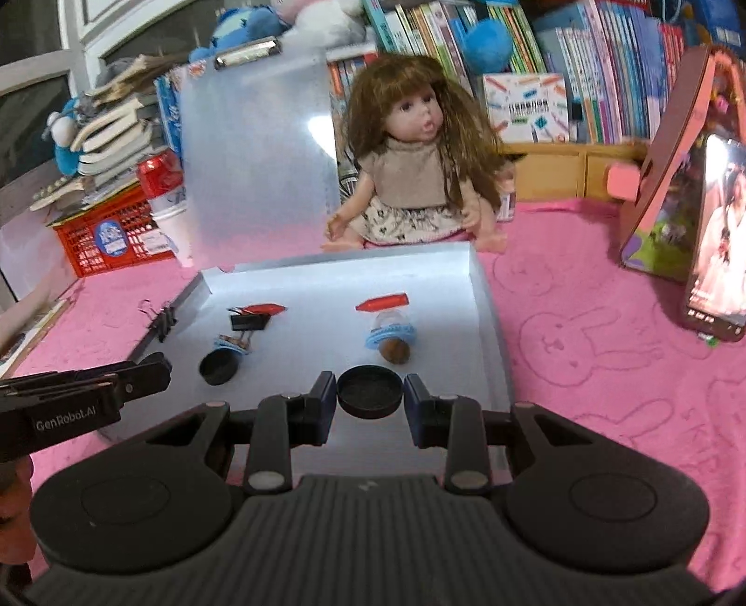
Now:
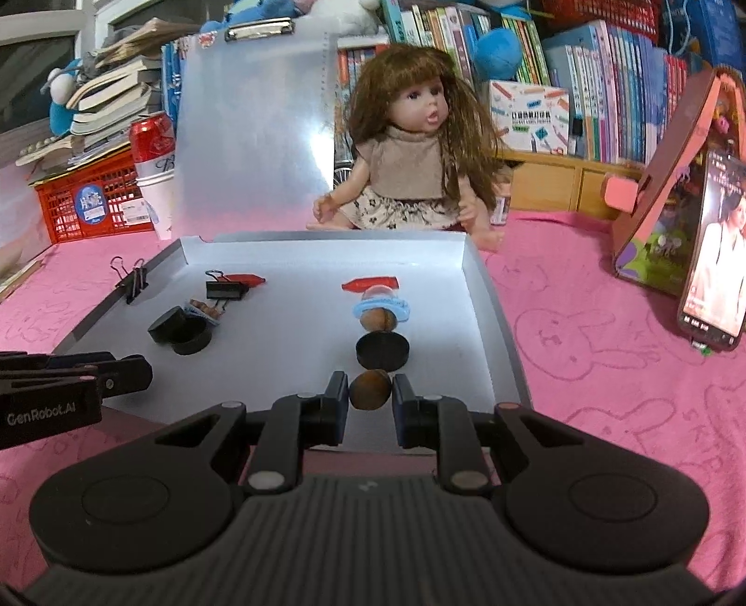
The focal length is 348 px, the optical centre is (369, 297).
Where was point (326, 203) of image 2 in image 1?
[335, 222]
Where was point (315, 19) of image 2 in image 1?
[301, 34]
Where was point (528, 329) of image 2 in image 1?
[532, 336]
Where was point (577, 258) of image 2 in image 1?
[585, 250]
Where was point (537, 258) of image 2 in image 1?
[544, 254]
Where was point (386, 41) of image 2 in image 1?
[374, 48]
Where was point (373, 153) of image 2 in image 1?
[374, 166]
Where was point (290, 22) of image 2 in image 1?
[276, 42]
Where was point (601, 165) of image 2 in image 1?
[605, 147]
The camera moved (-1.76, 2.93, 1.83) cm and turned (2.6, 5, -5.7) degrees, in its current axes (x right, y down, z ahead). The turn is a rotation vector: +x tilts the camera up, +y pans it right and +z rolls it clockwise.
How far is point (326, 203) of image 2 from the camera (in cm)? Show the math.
Match in image 1: (335, 222)
Lens distortion: small
Corrected for the turn = (335, 222) rotated by (-2.6, -5, 5.7) degrees = (311, 233)
Shift in y = 233 − 203 = 30 px
Pixels from centre = 233 − 297 = -64 px
Depth = (focal length × move down − pixels from centre × move ahead) ÷ shift = (348 × 2.93 − (-64) × 1.83) ÷ 30 = (1019.64 − (-117.12)) ÷ 30 = 1136.76 ÷ 30 = 37.9 cm
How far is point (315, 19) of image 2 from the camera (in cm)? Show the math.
Match in image 1: (301, 34)
Lens distortion: too large to triangulate
Estimated depth ≈ 36.0 cm
